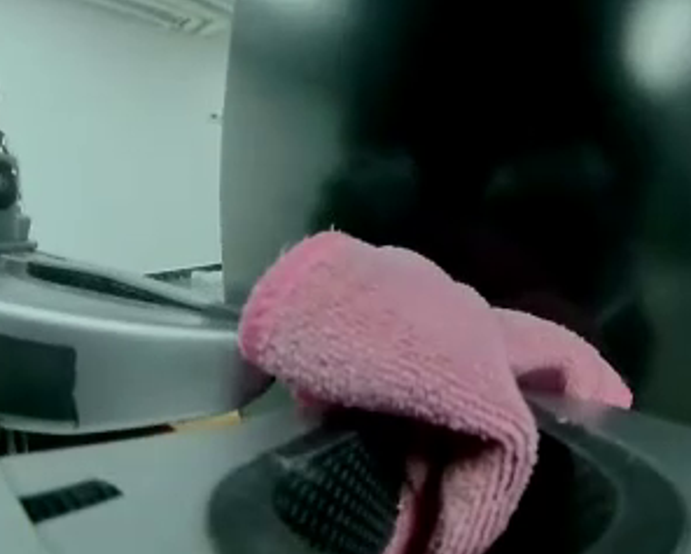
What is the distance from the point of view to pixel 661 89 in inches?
2.88

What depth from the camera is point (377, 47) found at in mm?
132

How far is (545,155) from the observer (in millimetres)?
104

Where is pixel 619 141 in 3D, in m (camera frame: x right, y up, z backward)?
(0.090, 0.043, -0.087)

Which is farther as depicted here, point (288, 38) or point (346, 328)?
point (288, 38)

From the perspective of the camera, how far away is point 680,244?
8.4 cm

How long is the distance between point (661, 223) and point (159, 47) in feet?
12.250

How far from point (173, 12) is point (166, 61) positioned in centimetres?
44.3

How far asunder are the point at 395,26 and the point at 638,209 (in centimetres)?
12.1

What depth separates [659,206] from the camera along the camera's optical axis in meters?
0.085

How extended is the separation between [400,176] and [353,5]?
0.274 ft

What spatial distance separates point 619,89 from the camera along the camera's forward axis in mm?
82

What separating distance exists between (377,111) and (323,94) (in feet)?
0.105

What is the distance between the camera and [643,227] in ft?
0.297

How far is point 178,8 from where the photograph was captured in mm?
2419

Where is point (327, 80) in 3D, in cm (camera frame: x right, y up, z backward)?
(-1.2, 9.0, -15.1)

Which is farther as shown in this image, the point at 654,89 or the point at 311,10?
the point at 311,10

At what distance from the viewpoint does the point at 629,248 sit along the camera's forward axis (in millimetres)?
96

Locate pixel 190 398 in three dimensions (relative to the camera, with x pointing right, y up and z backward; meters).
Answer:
(-0.051, -0.039, -0.116)

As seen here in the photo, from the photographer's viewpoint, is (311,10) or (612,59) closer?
(612,59)

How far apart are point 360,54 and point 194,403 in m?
0.149
